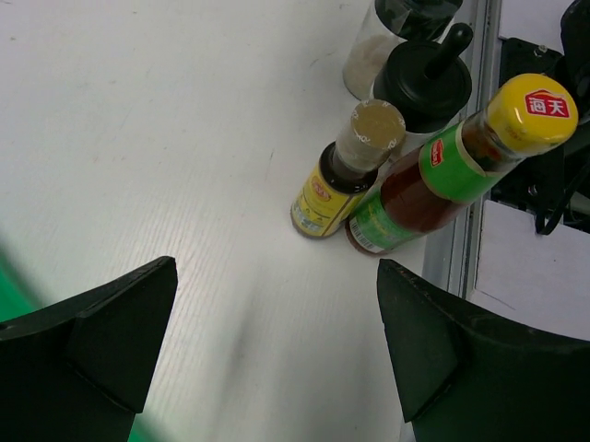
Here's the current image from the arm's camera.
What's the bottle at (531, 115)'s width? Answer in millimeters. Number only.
38
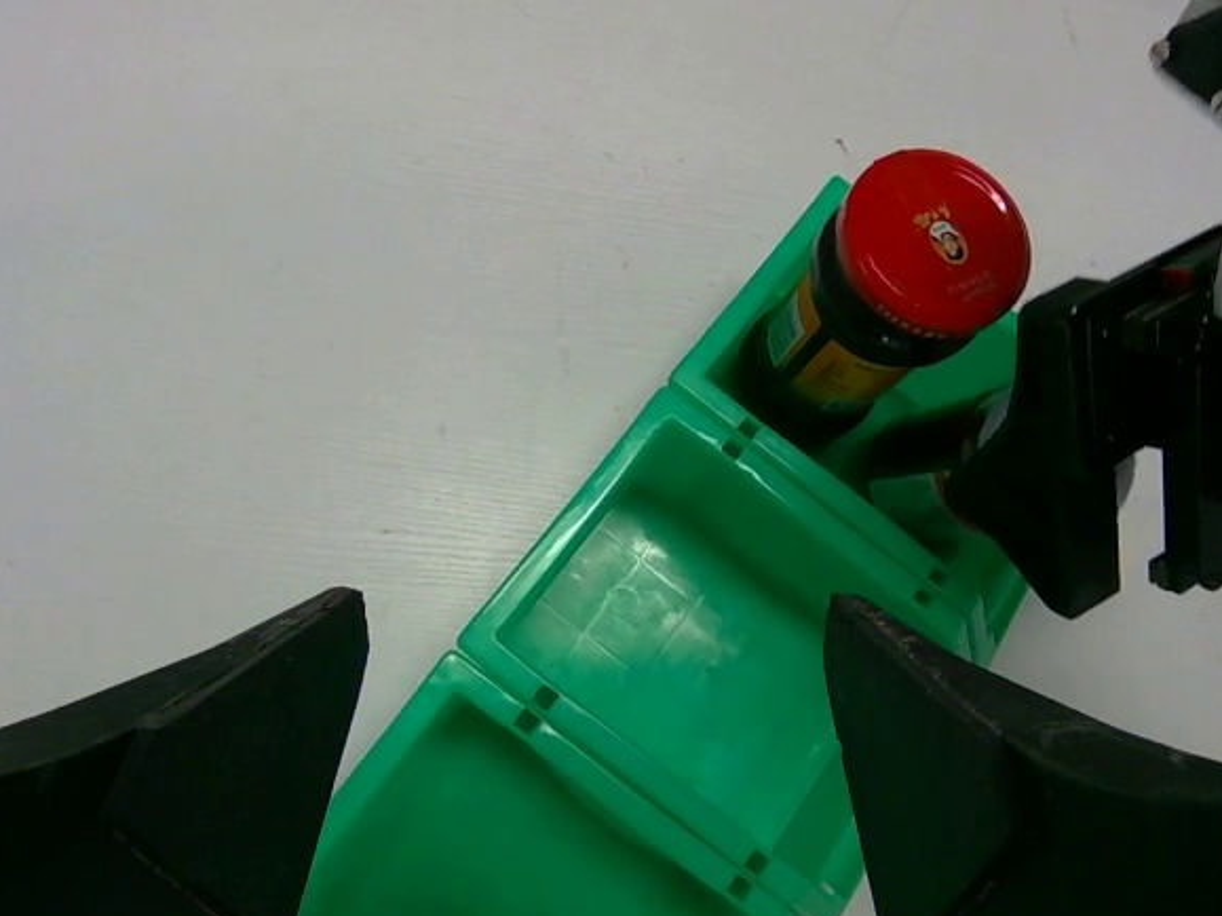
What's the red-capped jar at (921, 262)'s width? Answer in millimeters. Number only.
59
